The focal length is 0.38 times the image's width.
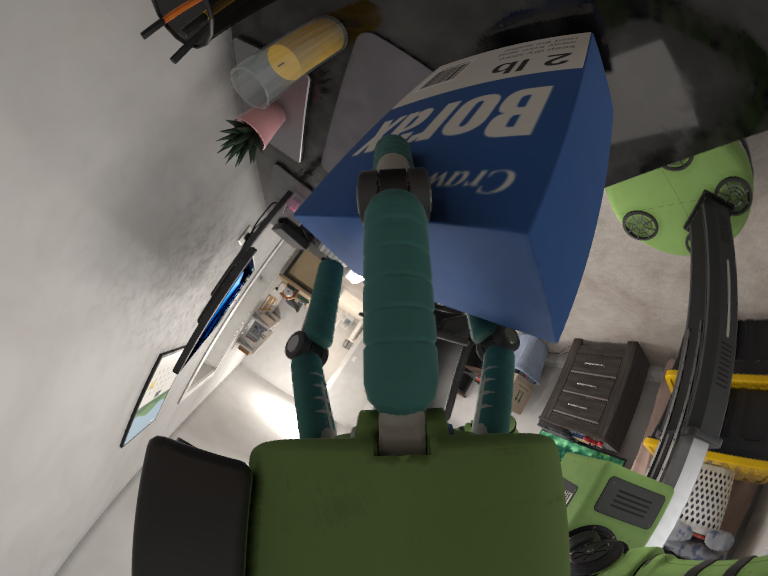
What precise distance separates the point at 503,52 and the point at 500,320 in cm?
17.5

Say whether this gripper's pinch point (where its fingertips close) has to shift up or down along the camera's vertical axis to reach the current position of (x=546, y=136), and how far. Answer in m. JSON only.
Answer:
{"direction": "up", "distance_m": 0.024}

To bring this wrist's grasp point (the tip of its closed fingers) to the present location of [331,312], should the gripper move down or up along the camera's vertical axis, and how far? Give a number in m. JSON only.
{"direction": "down", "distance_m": 0.032}

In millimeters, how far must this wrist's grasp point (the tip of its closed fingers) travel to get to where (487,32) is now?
215

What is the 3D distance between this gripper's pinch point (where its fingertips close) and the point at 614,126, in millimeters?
233

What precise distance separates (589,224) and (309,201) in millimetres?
135

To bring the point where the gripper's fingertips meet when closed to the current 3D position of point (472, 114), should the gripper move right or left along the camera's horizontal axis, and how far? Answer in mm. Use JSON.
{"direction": "right", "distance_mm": 30}

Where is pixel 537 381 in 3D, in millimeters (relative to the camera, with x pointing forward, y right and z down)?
(2454, 1500, 914)

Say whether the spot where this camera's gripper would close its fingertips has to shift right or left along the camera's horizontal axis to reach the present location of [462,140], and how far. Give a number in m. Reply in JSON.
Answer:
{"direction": "right", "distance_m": 0.022}

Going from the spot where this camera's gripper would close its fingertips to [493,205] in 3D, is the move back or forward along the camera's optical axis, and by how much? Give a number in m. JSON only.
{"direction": "back", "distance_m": 0.066}

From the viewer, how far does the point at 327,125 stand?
1.351 ft

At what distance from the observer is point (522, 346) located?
8.549 ft

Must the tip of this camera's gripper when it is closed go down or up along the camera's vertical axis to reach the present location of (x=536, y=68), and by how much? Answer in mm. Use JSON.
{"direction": "up", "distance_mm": 85}

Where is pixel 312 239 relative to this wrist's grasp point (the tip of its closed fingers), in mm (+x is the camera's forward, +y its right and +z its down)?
(1020, -300, -178)

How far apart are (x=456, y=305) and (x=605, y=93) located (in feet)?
0.524

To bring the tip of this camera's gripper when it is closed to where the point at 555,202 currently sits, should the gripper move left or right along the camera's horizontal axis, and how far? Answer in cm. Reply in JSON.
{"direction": "right", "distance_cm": 3.7}

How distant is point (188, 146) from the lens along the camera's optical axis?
1.424 ft

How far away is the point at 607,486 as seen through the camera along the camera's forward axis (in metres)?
0.255

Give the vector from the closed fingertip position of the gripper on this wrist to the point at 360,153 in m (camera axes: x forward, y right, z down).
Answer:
(0.015, -0.019, -0.053)

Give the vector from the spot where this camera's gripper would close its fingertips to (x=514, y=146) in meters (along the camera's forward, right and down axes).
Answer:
(-0.058, 0.032, -0.022)
